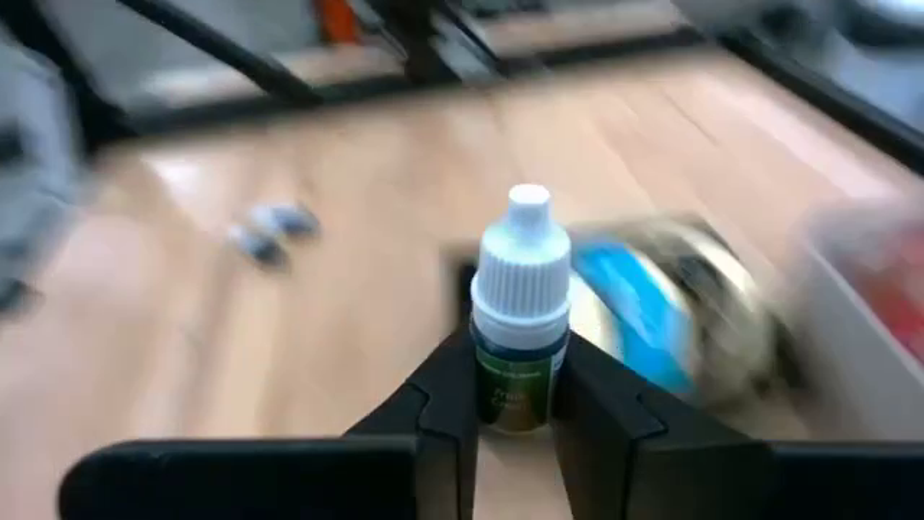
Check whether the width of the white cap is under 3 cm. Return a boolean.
True
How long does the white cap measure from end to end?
2.7 cm
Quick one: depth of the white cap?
7.2 cm
